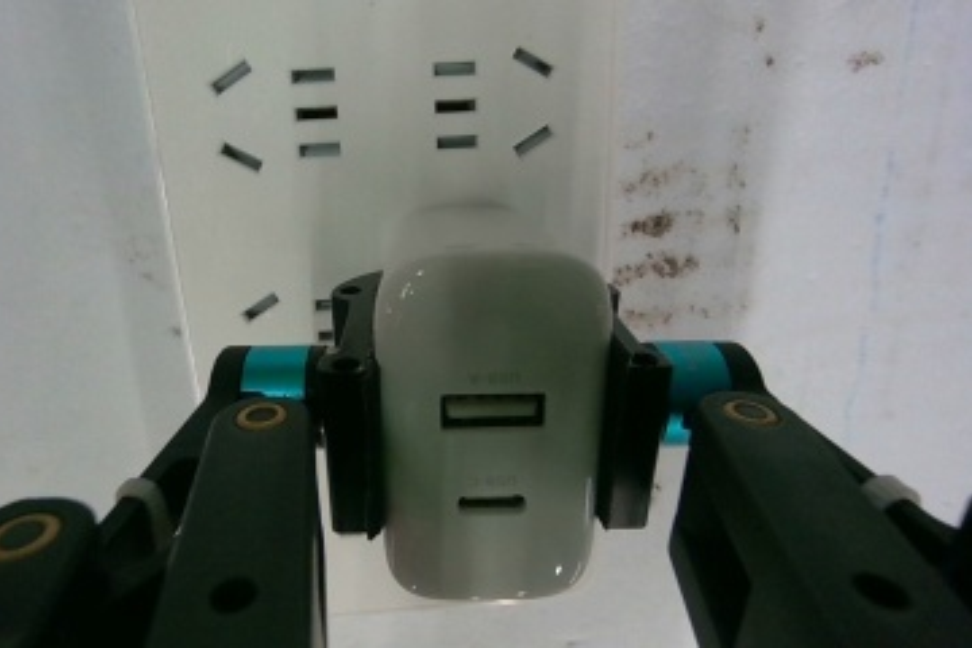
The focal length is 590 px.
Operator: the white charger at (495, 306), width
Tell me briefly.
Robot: Maybe 1.2 inches.
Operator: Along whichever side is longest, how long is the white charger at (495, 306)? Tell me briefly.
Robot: 2.6 inches or so.
